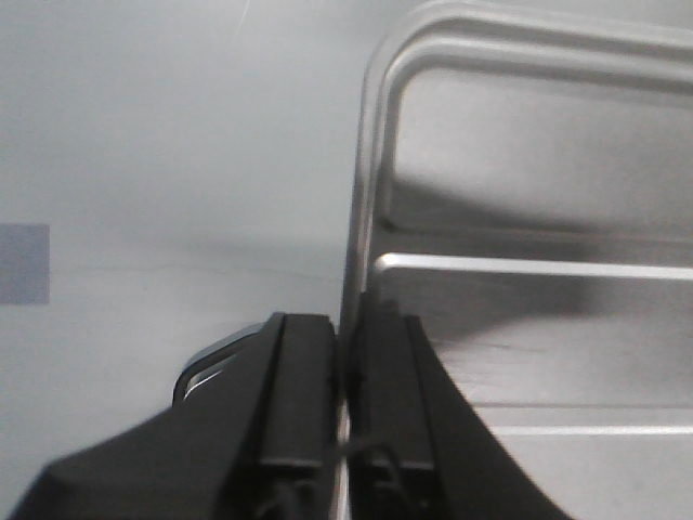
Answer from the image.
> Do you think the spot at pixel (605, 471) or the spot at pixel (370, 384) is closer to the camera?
The spot at pixel (370, 384)
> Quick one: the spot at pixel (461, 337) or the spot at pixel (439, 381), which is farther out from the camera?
The spot at pixel (461, 337)
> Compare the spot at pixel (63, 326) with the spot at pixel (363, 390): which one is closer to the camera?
The spot at pixel (363, 390)
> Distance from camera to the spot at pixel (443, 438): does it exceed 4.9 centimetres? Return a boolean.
True
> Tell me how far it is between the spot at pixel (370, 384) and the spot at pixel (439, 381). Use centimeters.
~1.1 centimetres
